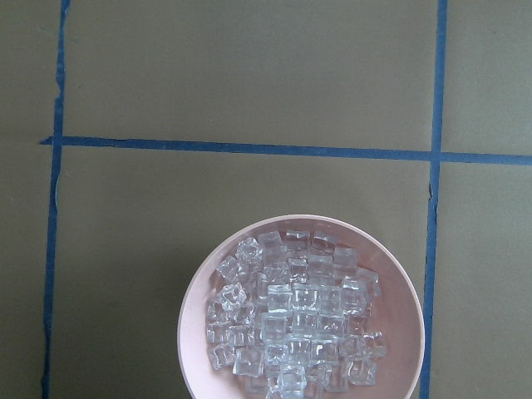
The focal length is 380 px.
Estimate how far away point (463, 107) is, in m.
0.407
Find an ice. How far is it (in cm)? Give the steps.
Position in the image: (222, 353)
Edges: (210, 360), (234, 351)
Apparent size = sqrt((234 - 210)**2 + (360 - 351)**2) = 26 px
Physical size ~ 2.3 cm
Distance = focal length * physical size / apparent size = 380 * 2.3 / 26 = 33.6 cm
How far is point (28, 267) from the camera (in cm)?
41.3
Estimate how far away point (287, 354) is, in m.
0.354
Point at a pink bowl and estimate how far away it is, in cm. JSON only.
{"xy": [396, 316], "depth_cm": 34.3}
